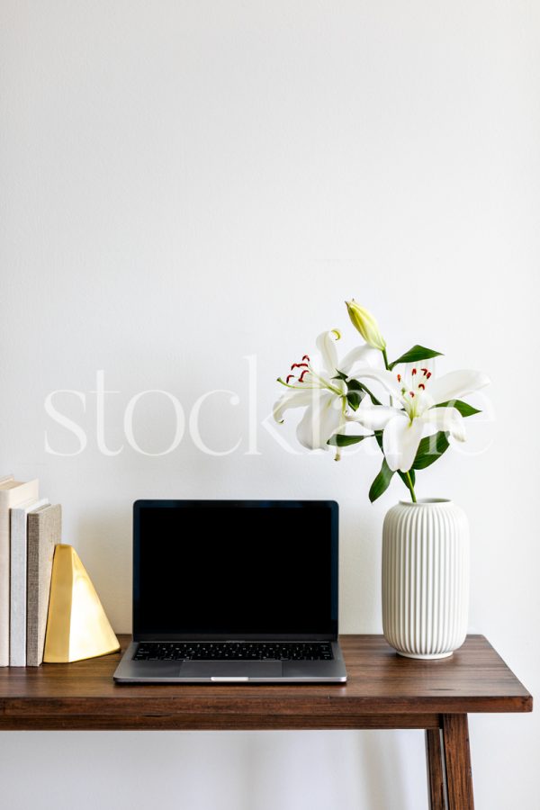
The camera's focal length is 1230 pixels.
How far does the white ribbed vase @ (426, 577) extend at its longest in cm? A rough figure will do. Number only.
22
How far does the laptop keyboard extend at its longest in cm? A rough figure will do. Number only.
28
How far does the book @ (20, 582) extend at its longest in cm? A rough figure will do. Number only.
23
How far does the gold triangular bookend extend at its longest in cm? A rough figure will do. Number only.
17
